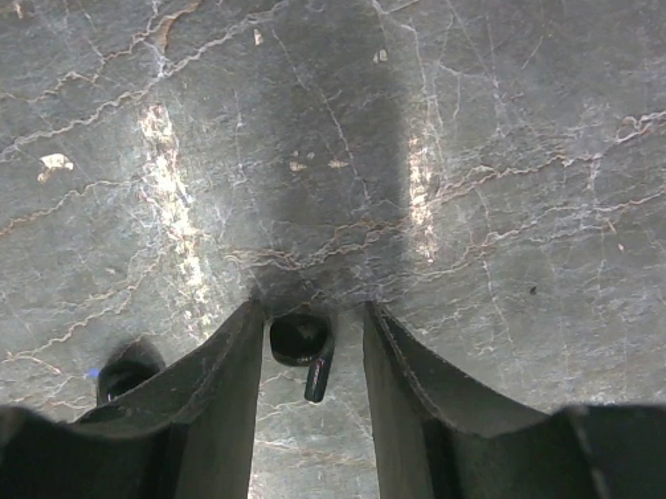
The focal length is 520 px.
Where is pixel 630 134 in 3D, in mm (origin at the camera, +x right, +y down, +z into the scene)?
(77, -30, 135)

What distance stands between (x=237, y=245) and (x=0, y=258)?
6.9 centimetres

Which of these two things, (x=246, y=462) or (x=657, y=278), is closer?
(x=246, y=462)

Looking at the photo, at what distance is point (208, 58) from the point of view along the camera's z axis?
12.6 centimetres

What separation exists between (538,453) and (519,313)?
119 millimetres

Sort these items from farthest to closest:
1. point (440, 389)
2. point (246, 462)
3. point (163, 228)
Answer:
point (163, 228) → point (246, 462) → point (440, 389)

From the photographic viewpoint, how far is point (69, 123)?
0.431 feet

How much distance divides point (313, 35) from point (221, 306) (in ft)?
0.259

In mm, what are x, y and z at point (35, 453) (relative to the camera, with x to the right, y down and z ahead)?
(-20, 14, 35)

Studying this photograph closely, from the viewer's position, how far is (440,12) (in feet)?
0.404

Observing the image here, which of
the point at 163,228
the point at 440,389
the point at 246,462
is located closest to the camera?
the point at 440,389

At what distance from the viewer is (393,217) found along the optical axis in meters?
0.142

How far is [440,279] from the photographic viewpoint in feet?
0.490

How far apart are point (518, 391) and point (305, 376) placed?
6.7 cm

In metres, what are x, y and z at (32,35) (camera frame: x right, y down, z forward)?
(-0.074, -0.053, 0.123)

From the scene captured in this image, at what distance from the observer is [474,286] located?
15.0 cm

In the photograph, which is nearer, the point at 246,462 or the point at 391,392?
the point at 391,392

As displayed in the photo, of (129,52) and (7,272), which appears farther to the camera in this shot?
(7,272)

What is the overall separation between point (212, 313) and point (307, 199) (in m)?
0.045

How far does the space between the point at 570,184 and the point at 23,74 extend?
5.70 inches

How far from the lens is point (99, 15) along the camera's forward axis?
0.122m

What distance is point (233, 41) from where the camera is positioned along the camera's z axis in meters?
0.125

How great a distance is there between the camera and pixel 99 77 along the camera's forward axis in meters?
0.127
